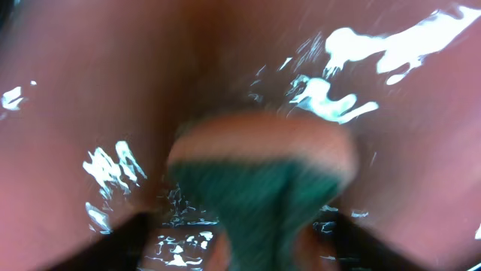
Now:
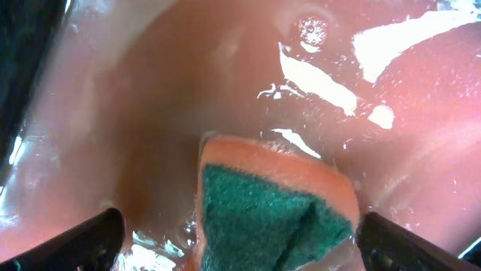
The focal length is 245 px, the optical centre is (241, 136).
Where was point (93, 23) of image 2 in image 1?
out of view
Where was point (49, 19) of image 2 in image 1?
out of view
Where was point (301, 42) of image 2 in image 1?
out of view
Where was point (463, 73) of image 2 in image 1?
out of view
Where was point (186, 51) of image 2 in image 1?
out of view
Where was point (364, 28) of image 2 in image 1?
out of view
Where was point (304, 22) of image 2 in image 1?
out of view
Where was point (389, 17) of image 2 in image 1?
out of view
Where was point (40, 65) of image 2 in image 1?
out of view
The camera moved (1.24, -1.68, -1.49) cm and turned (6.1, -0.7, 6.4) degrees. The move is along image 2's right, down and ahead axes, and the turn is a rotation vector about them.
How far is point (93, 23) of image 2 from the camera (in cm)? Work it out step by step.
Same point in image 1: out of view, so can't triangulate
Depth by eye: about 7.7 cm
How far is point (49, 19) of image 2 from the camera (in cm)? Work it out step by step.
Same point in image 1: out of view, so can't triangulate
Depth by eye: about 7.4 cm
